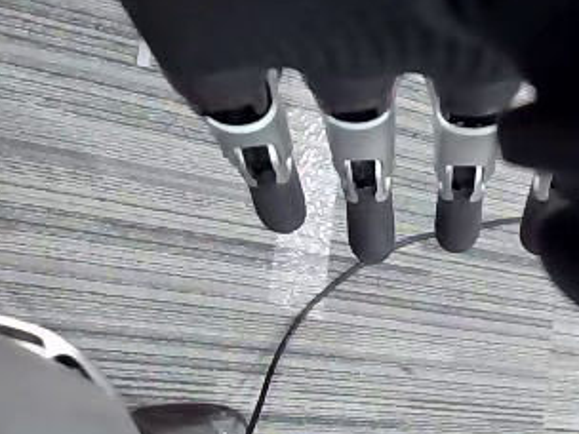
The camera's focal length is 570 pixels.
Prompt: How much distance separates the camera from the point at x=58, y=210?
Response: 587 mm

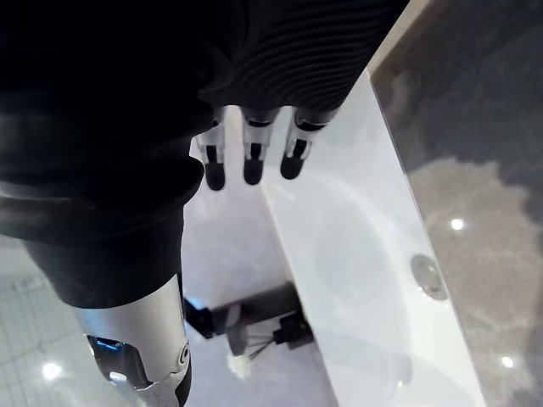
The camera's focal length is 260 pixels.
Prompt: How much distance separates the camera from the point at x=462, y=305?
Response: 80 mm

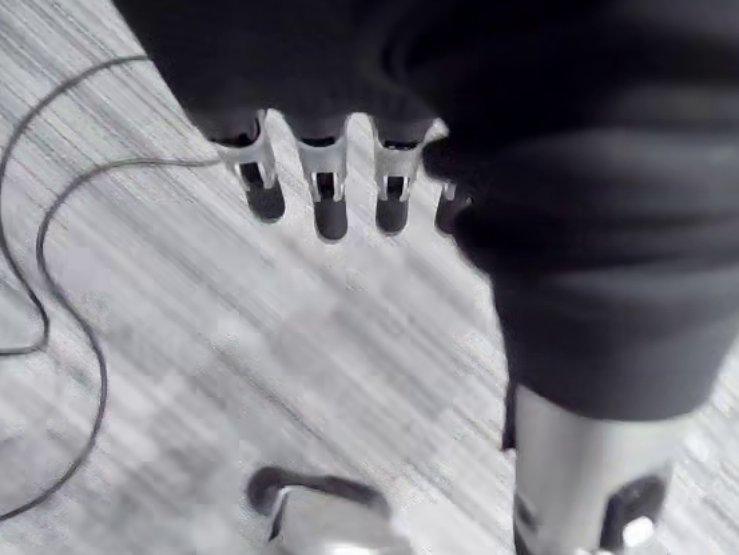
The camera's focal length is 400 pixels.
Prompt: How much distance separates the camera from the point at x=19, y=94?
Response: 533 mm

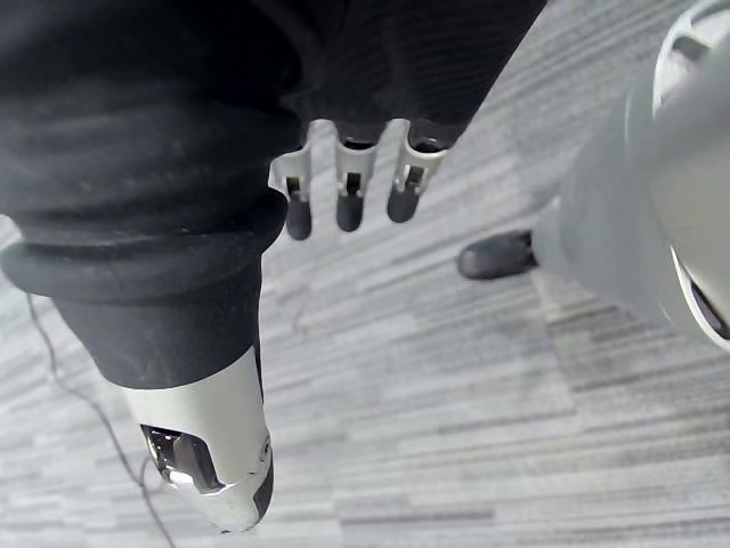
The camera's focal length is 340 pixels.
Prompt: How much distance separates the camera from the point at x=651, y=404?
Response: 493 mm

